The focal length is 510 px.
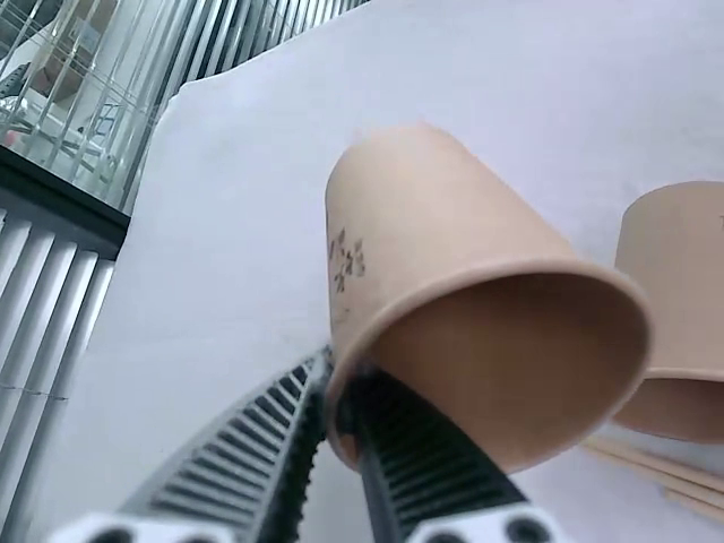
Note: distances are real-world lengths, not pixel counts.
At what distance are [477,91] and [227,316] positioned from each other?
0.212 meters

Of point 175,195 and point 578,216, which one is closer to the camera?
point 578,216

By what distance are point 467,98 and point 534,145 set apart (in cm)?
5.6

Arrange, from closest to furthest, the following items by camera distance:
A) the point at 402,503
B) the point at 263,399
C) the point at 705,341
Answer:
the point at 402,503 → the point at 263,399 → the point at 705,341

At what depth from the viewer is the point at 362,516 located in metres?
0.257

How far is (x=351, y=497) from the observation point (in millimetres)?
262

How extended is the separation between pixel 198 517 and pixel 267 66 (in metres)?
0.395

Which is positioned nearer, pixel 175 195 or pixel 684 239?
pixel 684 239

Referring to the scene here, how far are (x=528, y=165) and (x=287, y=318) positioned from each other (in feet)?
0.539

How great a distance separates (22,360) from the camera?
1.397 ft

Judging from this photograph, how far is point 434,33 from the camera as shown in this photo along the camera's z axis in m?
0.342

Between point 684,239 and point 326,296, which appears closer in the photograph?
point 684,239

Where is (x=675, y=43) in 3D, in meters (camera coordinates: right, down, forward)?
(0.163, -0.111, 0.257)

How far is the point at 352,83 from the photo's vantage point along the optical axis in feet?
1.192

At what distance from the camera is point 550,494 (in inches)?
8.56

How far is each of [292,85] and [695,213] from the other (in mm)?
294

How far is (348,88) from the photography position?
0.363 metres

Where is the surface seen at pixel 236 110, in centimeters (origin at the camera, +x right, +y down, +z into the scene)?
(-9.2, -12.6, 41.8)

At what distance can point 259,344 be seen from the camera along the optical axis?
321 mm

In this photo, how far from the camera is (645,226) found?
0.194 metres

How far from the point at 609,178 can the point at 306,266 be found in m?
0.176

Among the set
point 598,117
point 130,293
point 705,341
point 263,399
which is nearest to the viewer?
point 263,399

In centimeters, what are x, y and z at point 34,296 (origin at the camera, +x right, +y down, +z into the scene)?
(-27.0, 2.6, 44.0)
